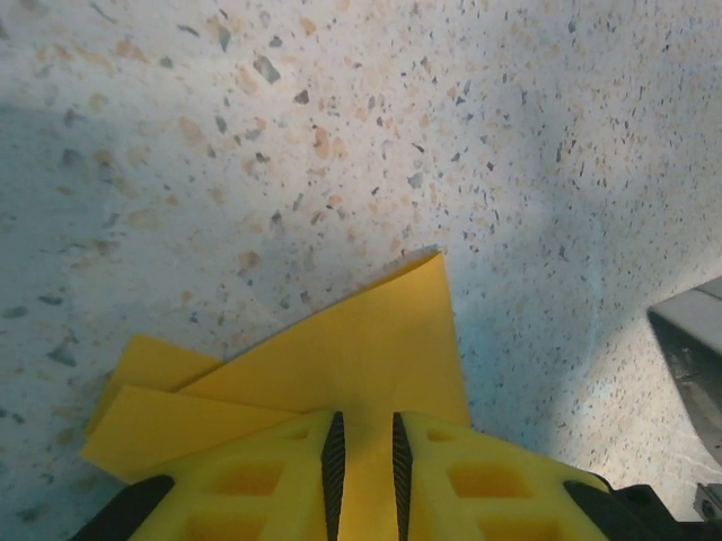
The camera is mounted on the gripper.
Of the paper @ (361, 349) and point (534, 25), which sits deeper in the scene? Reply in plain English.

Point (534, 25), it's more distant.

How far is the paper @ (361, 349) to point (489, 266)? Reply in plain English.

Straight line: 0.047 m.

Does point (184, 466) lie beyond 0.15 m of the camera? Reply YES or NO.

NO.

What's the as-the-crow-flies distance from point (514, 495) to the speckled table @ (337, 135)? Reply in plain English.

I get 0.068 m.

